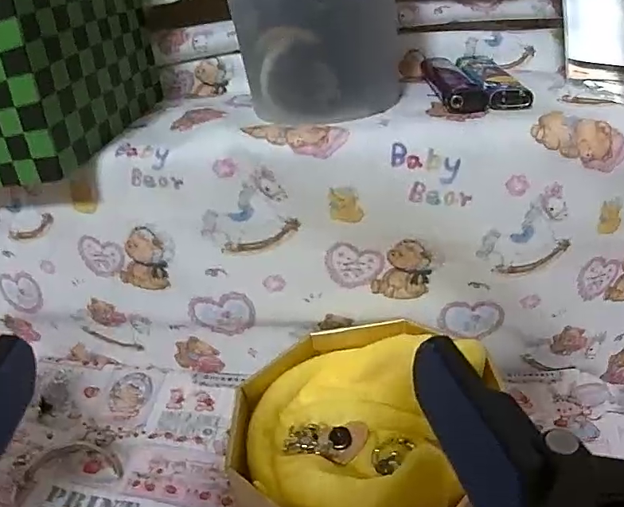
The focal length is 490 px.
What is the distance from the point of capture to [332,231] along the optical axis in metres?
0.227

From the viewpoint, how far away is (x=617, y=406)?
8.79 inches

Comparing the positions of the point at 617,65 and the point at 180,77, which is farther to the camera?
the point at 180,77

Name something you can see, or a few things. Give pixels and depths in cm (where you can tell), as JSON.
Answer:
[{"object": "frosted plastic cup", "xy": [310, 17], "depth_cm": 19.4}, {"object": "silver bangle", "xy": [67, 494]}]

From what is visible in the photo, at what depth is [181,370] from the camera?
0.286 meters

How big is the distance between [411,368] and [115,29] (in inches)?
9.52

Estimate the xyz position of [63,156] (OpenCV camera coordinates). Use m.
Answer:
(-0.112, -0.043, 0.197)

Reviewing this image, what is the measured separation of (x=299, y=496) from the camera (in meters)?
0.170

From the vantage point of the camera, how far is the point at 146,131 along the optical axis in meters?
0.239

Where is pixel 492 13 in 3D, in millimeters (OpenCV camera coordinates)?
(120, -145, 266)

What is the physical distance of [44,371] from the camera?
284 millimetres

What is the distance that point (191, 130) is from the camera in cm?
22.5

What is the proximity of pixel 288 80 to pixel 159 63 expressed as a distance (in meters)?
0.130

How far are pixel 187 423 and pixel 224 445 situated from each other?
2.5 cm

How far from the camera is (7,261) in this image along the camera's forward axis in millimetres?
254

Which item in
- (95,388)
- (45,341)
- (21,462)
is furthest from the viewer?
(45,341)

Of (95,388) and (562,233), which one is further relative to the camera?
(95,388)

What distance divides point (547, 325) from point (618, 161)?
0.303 feet
